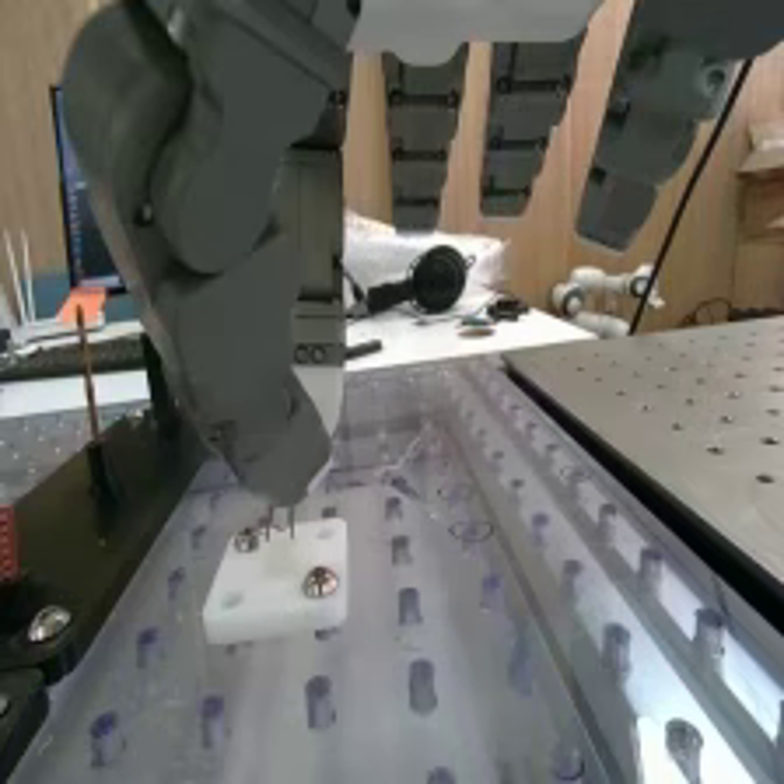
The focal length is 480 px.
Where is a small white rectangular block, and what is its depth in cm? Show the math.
Location: (257, 593)
Edge pixels: (213, 591), (344, 571)
Size in pixels = √((344 − 213)² + (591 − 571)²) = 133 px
Actual size ≈ 3.9 cm
Distance from the camera = focal length × actual size / size in pixels = 480 × 3.9 / 133 = 14.1 cm
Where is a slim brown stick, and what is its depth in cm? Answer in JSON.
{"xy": [92, 418], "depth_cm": 20.9}
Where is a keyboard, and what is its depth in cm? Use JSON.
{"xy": [117, 355], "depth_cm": 81.3}
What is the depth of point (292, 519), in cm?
17.1
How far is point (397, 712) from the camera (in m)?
0.109
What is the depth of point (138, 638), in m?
0.136
